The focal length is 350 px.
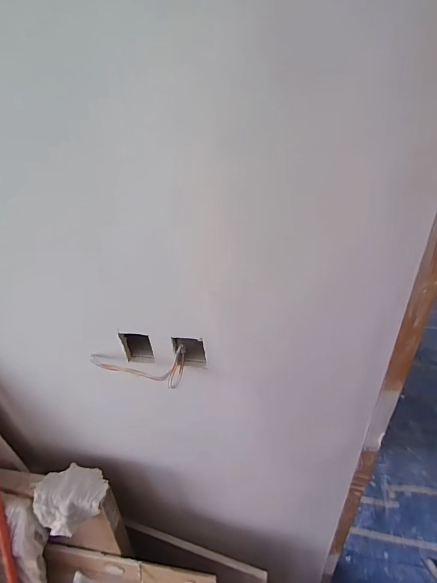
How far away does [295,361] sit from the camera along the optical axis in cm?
63.9

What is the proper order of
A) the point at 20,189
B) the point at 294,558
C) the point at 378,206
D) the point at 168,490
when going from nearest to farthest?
1. the point at 378,206
2. the point at 20,189
3. the point at 168,490
4. the point at 294,558

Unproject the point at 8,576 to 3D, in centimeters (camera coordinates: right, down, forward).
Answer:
(-53.9, 73.0, 90.8)

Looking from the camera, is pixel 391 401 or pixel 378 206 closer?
pixel 378 206

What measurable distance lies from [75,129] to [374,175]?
0.630 metres

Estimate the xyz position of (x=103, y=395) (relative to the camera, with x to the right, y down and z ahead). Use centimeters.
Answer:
(-29.6, 26.6, 90.8)

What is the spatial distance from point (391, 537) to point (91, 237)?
1.615 metres

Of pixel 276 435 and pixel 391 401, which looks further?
pixel 276 435

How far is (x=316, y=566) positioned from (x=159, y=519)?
54.8 centimetres

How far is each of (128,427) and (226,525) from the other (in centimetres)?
47.8

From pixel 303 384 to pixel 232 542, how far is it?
766 millimetres

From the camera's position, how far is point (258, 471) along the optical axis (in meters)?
0.927

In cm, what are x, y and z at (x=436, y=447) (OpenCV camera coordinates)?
(108.8, 78.1, 176.9)

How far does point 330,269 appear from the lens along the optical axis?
1.781 ft

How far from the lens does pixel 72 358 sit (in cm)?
88.8

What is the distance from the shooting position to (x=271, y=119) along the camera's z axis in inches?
19.85

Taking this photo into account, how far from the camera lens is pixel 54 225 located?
0.794 m

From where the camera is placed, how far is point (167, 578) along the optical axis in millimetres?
952

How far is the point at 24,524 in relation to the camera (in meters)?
0.860

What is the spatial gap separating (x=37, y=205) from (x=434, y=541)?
182.3 cm

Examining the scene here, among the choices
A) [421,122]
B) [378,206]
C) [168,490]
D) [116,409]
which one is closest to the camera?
[421,122]

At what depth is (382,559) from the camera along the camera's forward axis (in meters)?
1.373

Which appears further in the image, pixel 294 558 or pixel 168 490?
pixel 294 558
